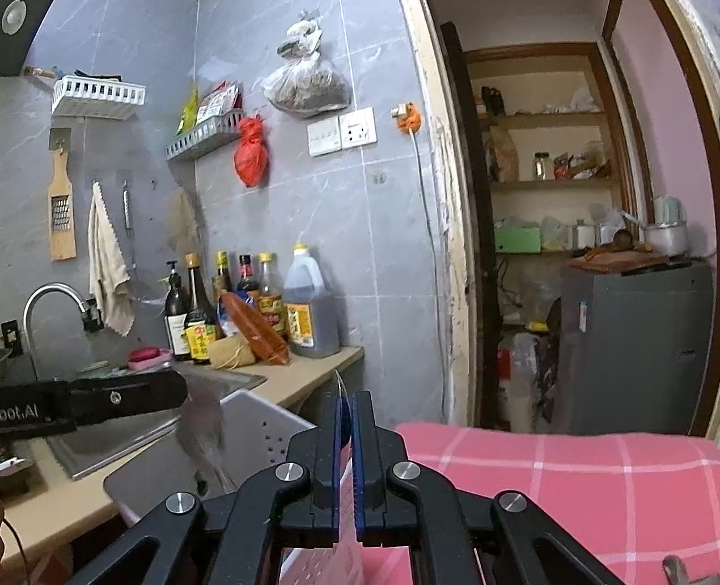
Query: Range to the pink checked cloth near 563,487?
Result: 25.0 centimetres
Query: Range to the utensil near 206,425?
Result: 16.7 centimetres
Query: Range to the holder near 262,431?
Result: 20.2 centimetres
